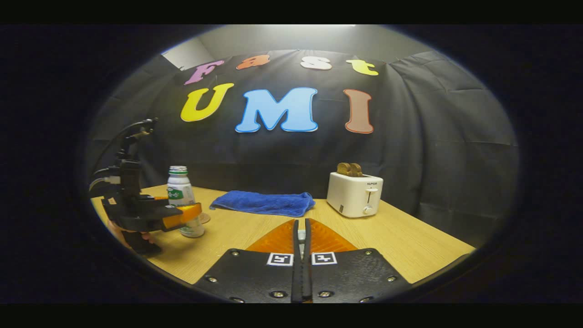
Distance from the point at <278, 178> to the point at <360, 98> (inches)?
25.8
The point at <324, 108> is how far from the camera (inches)?
22.3
please estimate depth for the point at <325, 102>
Use inches.
22.1
As seen in the photo, which lies farther from the camera: the point at <263, 225> or the point at <360, 98>?
point at <360, 98>
distance camera the point at <363, 99>
Use inches.
21.8
Measure the point at <324, 108> to the point at <328, 166>, straight line. Use inches.
12.6
